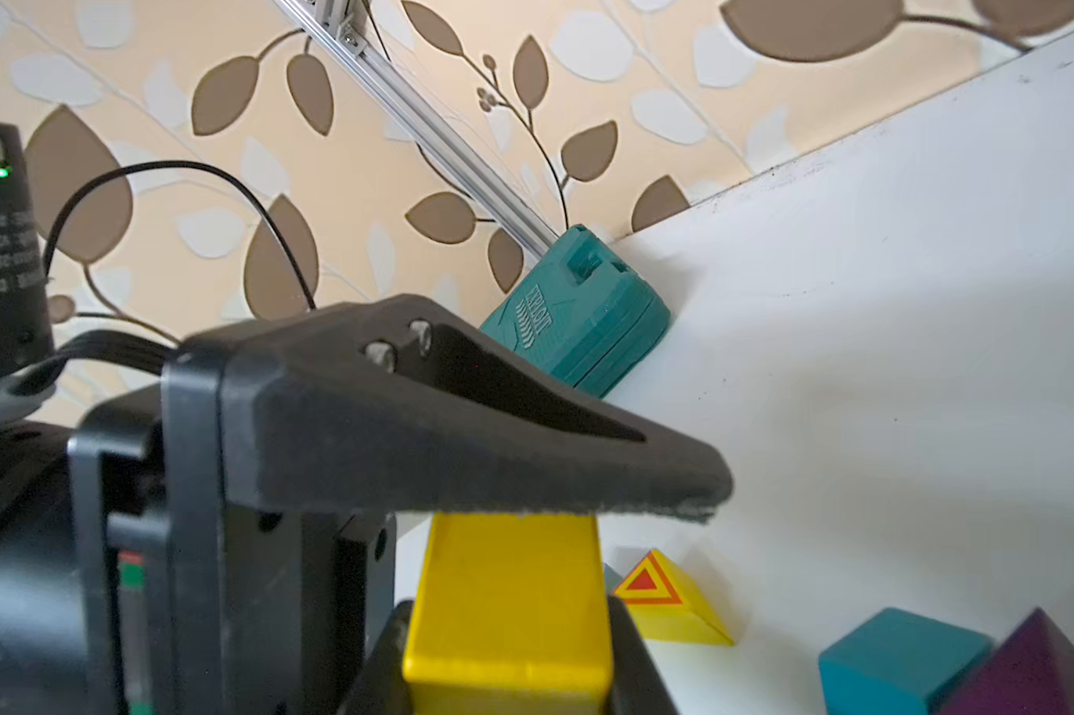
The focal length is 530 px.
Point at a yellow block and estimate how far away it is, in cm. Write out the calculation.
Position in the image: (508, 666)
Edge pixels: (405, 653), (611, 655)
Apparent span = √((611 − 405)² + (655 − 653)²) = 206 px
Real span ≈ 2.9 cm
Distance from the camera = focal length × real span / apparent span = 530 × 2.9 / 206 = 7.5 cm
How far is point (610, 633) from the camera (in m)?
0.085
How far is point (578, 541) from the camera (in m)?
0.092
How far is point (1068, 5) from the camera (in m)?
0.283
